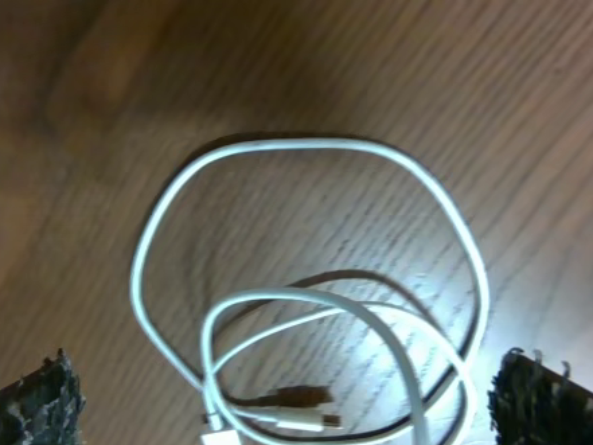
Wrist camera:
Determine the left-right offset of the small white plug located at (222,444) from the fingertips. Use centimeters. left by 2.2 cm
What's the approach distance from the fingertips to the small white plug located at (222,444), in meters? 0.052 m
